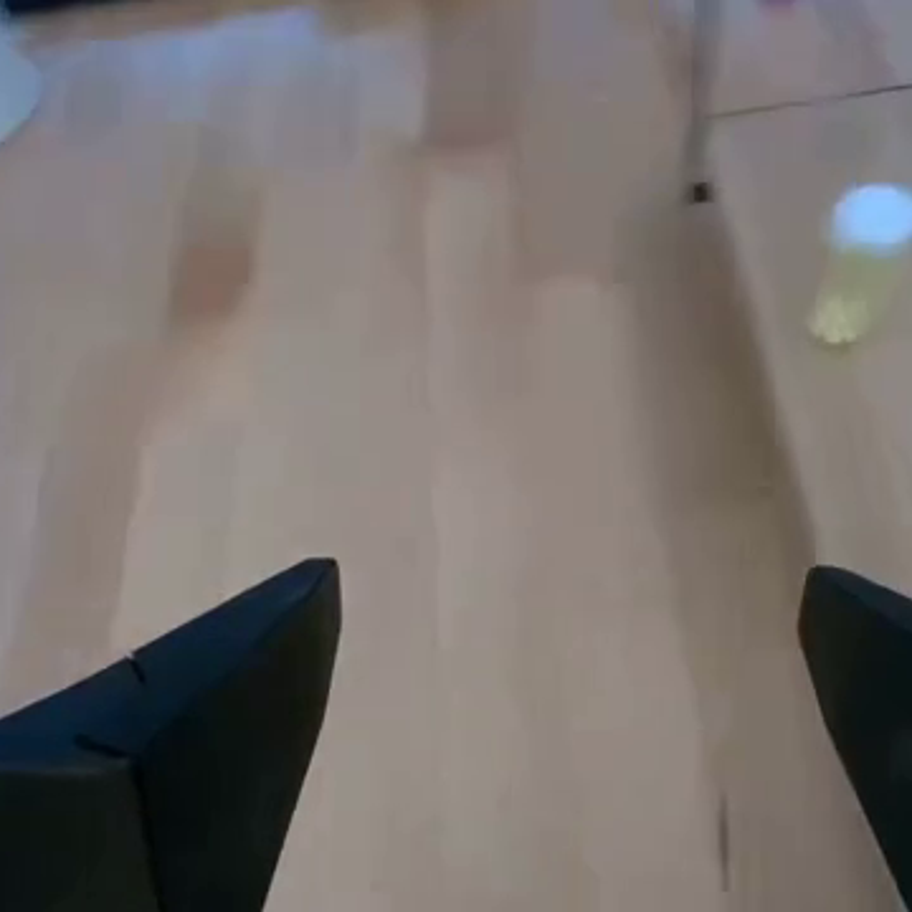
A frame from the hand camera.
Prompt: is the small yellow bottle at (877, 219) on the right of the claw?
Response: yes

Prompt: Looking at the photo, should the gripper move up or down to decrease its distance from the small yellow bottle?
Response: up

